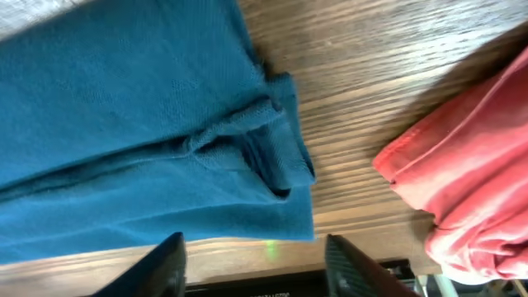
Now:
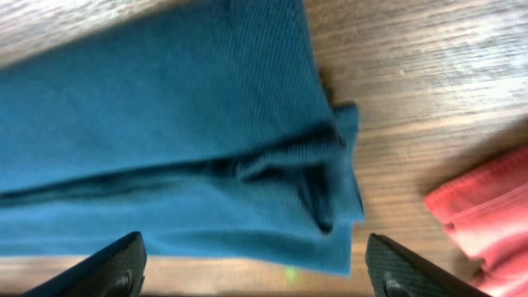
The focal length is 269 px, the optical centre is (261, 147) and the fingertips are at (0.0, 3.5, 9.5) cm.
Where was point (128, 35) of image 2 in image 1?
[67, 23]
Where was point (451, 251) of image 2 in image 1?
[407, 211]
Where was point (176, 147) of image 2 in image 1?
[132, 129]
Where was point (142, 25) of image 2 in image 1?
[81, 12]
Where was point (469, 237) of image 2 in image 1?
[411, 190]
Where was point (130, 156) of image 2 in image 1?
[90, 143]
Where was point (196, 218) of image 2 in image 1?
[165, 198]
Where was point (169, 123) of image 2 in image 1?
[121, 105]
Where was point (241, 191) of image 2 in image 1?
[199, 165]
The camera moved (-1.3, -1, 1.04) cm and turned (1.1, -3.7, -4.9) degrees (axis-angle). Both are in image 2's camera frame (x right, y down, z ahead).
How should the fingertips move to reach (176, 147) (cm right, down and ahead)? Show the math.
In image 1: (132, 129)
Lens distortion: small
Corrected for the turn = (132, 129) rotated by (-1.1, 3.7, 4.9) degrees = (155, 125)
Shift in y = 125 - 147 = -22 px
Pixels from centre = 125 - 147 = -22 px
Depth = (focal length · move down - pixels from centre · move ahead) / shift = (269 · (-1) - (-22) · 1.04) / (-22) = (-269 - (-22.88)) / (-22) = -246.12 / (-22) = 11.2 cm
Right of the camera = (x - centre x) · depth / focal length = (176 - 261) · 11.2 / 269 = -3.5 cm
Down from the camera = (y - centre y) · depth / focal length = (147 - 147) · 11.2 / 269 = 0.0 cm
Offset = (right, down, depth) - fingertips = (-3.5, 0.0, 11.2) - (0.0, 3.5, 9.5) = (-3.5, -3.5, 1.7) cm
Between the fingers? no
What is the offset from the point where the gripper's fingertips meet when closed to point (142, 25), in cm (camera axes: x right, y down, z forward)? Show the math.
In image 1: (81, 12)
Lens distortion: small
Corrected for the turn = (81, 12) rotated by (-1.1, 3.7, 4.9) degrees = (118, 10)
Shift in x = 118 - 142 = -24 px
Pixels from centre = 118 - 261 = -143 px
Depth = (focal length · move right - pixels from centre · move ahead) / shift = (269 · (-1.3) - (-143) · 1.04) / (-24) = (-349.7 - (-148.72)) / (-24) = -200.98 / (-24) = 8.4 cm
Right of the camera = (x - centre x) · depth / focal length = (142 - 261) · 8.4 / 269 = -3.7 cm
Down from the camera = (y - centre y) · depth / focal length = (25 - 147) · 8.4 / 269 = -3.8 cm
Offset = (right, down, depth) - fingertips = (-3.7, -3.8, 8.4) - (0.0, 3.5, 9.5) = (-3.7, -7.3, -1.1) cm
Between the fingers? no
